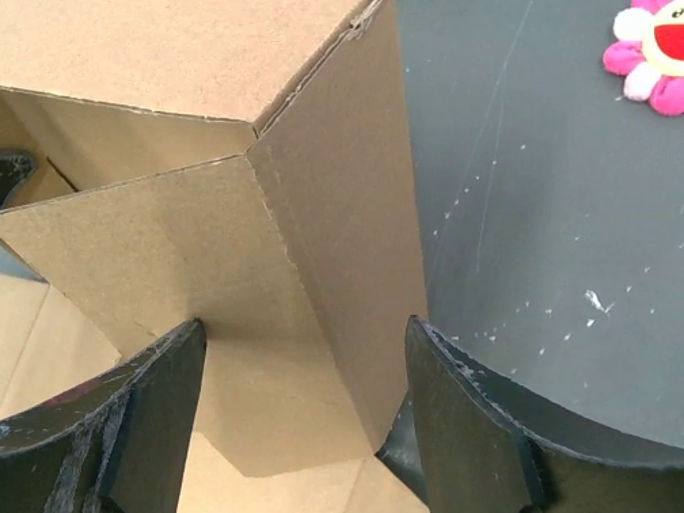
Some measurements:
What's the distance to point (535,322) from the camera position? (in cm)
25.4 cm
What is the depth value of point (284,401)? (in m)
0.196 m
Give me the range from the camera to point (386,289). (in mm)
188 mm
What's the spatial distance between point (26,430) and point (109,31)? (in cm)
10.4 cm
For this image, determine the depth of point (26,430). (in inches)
2.9 in
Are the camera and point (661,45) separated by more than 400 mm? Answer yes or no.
No
